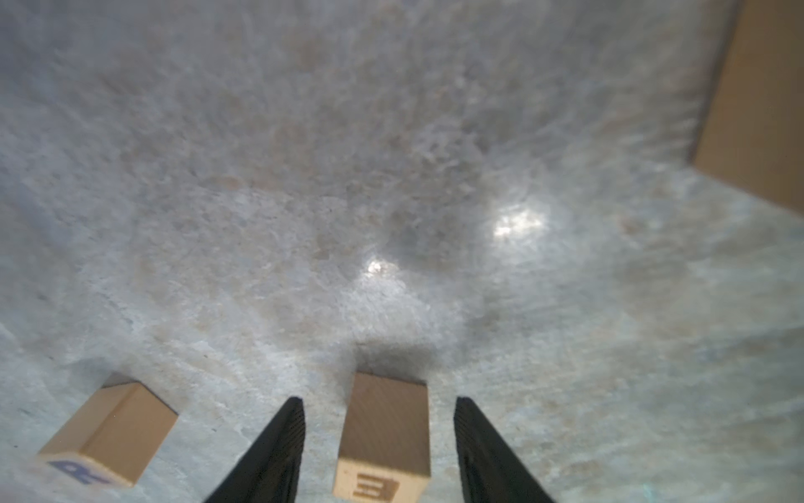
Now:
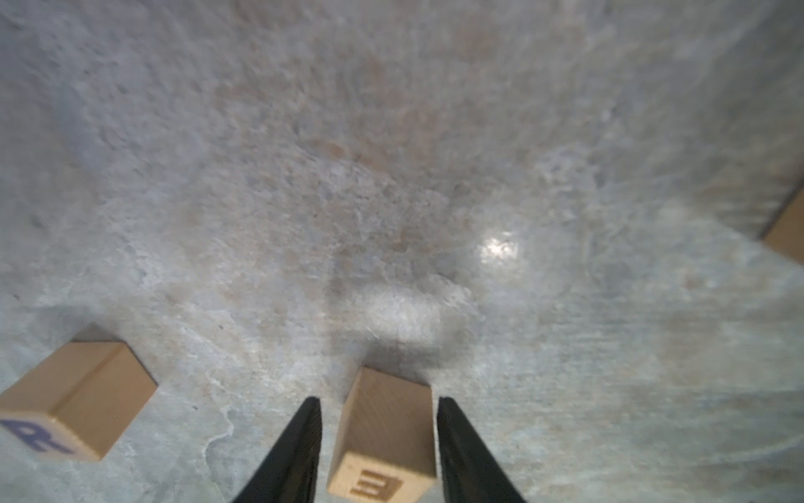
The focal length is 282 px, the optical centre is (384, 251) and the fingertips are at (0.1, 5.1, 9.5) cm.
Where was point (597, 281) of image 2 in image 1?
[526, 248]
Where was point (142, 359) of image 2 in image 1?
[157, 393]
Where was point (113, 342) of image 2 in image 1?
[131, 383]
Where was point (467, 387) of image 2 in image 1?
[441, 376]
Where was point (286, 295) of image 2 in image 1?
[245, 318]
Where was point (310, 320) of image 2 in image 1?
[274, 337]
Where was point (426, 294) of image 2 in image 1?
[364, 293]
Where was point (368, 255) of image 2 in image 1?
[298, 268]
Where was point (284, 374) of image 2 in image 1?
[273, 389]
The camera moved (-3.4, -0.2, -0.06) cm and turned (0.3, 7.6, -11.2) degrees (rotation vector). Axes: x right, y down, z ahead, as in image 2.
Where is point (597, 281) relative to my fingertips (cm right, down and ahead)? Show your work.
Match in image 1: (526, 248)
Lens distortion: small
With the camera's turn undone = (526, 248) rotated by (-0.3, -7.6, 11.2) degrees = (480, 272)
Shift in x = 480 − 597 = -117 px
Pixels from centre = 480 − 384 = 96 px
Depth = (focal length × move right − pixels from centre × move ahead) / shift = (282 × (-3.4) − 96 × (-0.06)) / (-117) = (-958.8 − (-5.76)) / (-117) = -953.04 / (-117) = 8.1 cm
Right of the camera = (x − centre x) × depth / focal length = (597 − 384) × 8.1 / 282 = 6.1 cm
Down from the camera = (y − centre y) × depth / focal length = (281 − 251) × 8.1 / 282 = 0.9 cm
Offset = (right, down, depth) − fingertips = (6.1, 0.9, 8.1) − (0.1, 5.1, 9.5) = (6.0, -4.2, -1.4) cm
Would the fingertips close on that exact spot? no
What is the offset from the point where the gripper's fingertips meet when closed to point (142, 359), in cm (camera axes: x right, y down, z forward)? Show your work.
Match in image 1: (157, 393)
Lens distortion: small
With the camera's turn undone = (157, 393) rotated by (-0.3, -7.6, 11.2) degrees = (59, 357)
Shift in x = 59 − 142 = -83 px
Pixels from centre = 59 − 384 = -325 px
Depth = (focal length × move right − pixels from centre × move ahead) / shift = (282 × (-3.4) − (-325) × (-0.06)) / (-83) = (-958.8 − 19.5) / (-83) = -978.3 / (-83) = 11.8 cm
Right of the camera ≈ -10.2 cm
Down from the camera ≈ 4.2 cm
Offset = (right, down, depth) − fingertips = (-10.2, 4.2, 11.8) − (0.1, 5.1, 9.5) = (-10.3, -0.9, 2.3) cm
Would the fingertips close on that exact spot? no
